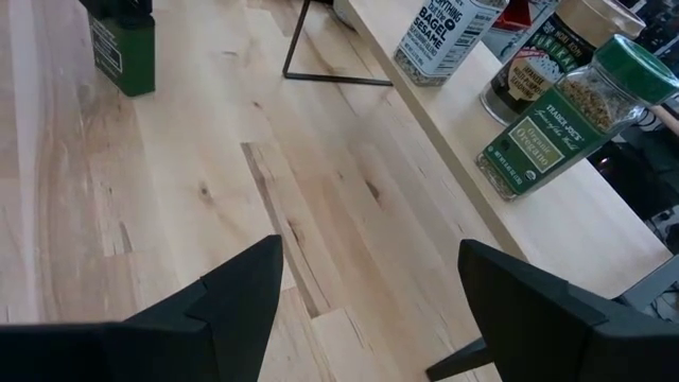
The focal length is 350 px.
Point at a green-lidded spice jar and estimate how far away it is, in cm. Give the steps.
Location: (595, 102)
Edge pixels: (552, 87), (597, 149)
Span in the image = sqrt((597 - 552)**2 + (149 - 87)**2) = 77 px
Physical span ~ 4.5 cm
Distance from the camera = focal length * physical span / span in the image = 350 * 4.5 / 77 = 20.5 cm
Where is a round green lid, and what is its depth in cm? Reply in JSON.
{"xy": [634, 68], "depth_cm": 17.6}
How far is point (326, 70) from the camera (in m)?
0.518
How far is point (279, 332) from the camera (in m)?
0.275
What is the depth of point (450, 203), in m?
0.458
